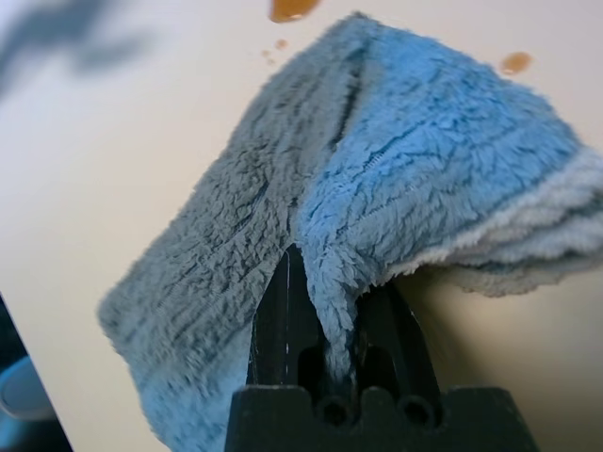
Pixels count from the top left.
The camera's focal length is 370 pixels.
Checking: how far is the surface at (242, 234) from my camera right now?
approximately 12.3 cm
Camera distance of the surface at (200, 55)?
approximately 19.8 cm
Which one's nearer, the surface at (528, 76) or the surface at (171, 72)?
the surface at (528, 76)
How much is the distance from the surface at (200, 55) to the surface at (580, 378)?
approximately 20.8 cm
